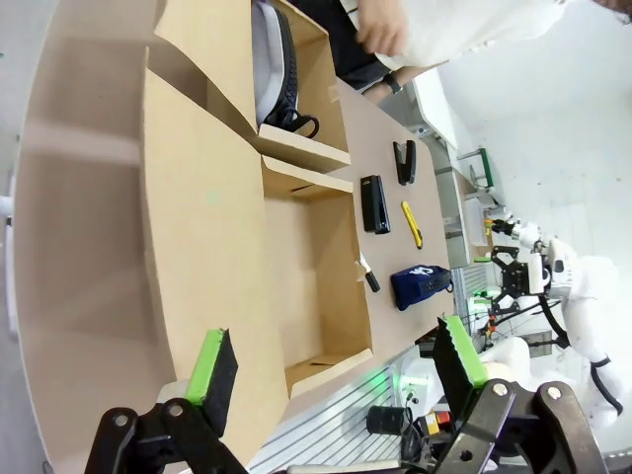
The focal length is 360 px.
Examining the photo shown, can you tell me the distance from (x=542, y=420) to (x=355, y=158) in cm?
67.1

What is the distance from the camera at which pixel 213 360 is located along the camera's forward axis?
111 mm

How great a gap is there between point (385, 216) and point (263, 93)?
41.4 centimetres

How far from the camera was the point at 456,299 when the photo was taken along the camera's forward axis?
1.995 metres

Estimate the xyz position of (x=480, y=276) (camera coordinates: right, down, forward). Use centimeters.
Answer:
(119.5, 24.9, 242.0)

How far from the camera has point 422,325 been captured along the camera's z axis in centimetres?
88.0

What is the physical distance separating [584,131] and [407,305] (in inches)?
120.17

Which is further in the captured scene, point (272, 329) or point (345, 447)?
point (345, 447)

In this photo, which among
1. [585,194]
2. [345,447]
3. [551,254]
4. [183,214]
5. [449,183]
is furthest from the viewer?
[585,194]

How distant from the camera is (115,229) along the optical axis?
0.296m

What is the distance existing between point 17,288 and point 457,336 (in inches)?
11.93

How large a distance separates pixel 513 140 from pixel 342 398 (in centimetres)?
305.6

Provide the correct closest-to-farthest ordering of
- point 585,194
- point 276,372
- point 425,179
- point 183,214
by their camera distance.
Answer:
point 183,214, point 276,372, point 425,179, point 585,194

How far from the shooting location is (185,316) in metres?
0.176

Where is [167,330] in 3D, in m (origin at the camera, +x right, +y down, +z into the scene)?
(-0.070, 0.041, 0.155)

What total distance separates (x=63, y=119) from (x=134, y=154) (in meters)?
0.084

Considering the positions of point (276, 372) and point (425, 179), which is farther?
point (425, 179)

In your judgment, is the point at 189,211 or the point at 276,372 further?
the point at 276,372

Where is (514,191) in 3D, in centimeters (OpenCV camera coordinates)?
(183.3, -47.9, 293.6)

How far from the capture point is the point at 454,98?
105.22 inches

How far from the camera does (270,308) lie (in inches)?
12.52

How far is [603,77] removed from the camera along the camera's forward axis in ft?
6.683

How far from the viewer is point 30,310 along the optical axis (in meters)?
0.218
